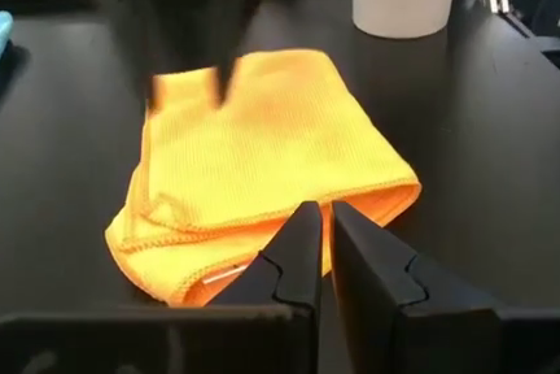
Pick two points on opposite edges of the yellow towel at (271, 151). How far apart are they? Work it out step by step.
Actual size ≈ 16.1 cm
Endpoints: (113, 221), (362, 111)
Apparent size = √((362 - 113)² + (221 - 111)²) = 272 px
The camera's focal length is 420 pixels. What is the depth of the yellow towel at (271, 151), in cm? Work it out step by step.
Depth = focal length · actual size / apparent size = 420 · 16.1 / 272 = 24.9 cm
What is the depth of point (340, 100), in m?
0.283
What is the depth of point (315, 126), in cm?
26.6
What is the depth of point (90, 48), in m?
0.421
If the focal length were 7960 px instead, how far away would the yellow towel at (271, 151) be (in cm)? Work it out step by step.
Depth = focal length · actual size / apparent size = 7960 · 16.1 / 272 = 471.2 cm
